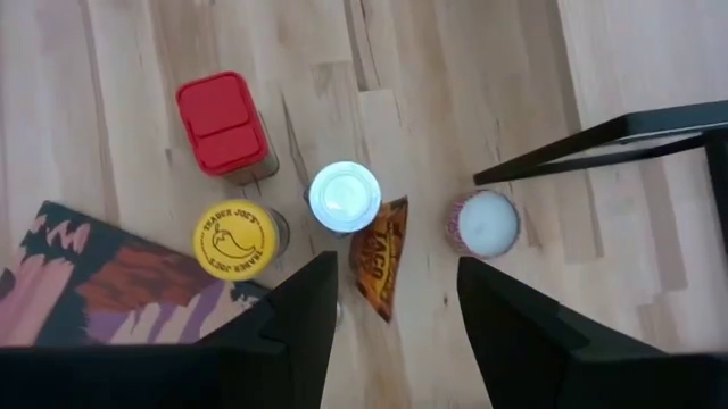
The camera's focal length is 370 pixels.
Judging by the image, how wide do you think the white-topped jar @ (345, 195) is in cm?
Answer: 4.4 cm
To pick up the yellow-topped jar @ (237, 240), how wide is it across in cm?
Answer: 5.0 cm
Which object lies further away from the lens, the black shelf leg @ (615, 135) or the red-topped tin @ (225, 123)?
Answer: The red-topped tin
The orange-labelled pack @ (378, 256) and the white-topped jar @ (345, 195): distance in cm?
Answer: 5.7 cm
